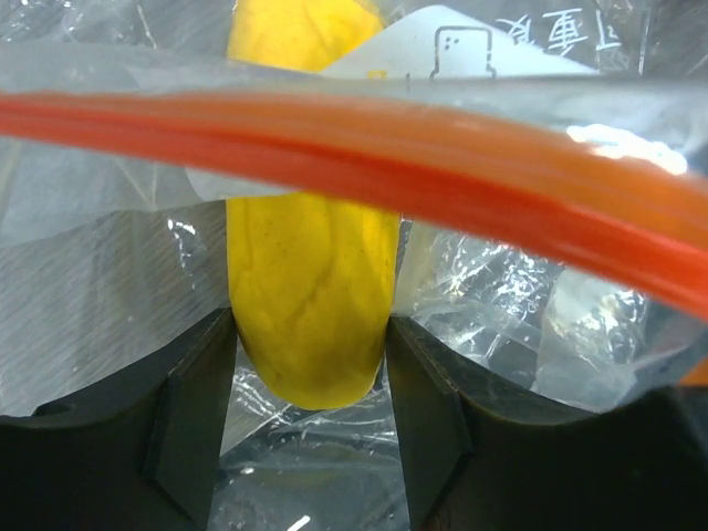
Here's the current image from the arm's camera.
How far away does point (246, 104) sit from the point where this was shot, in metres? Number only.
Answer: 0.138
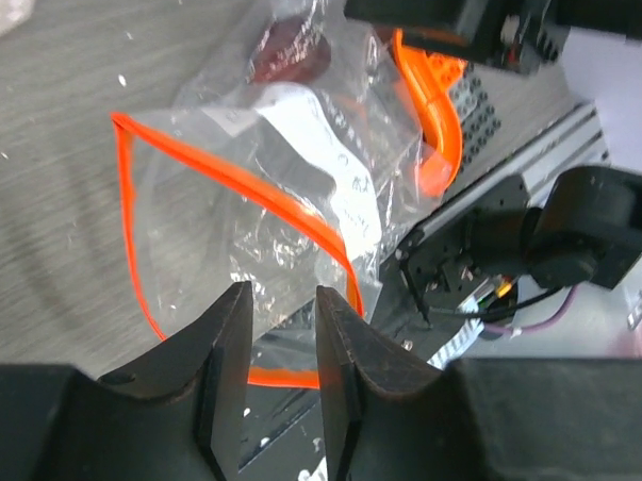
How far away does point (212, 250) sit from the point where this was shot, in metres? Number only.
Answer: 0.304
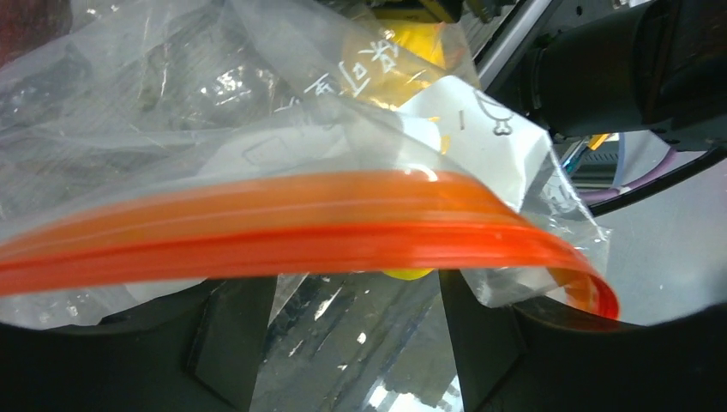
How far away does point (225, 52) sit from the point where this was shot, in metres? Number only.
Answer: 0.152
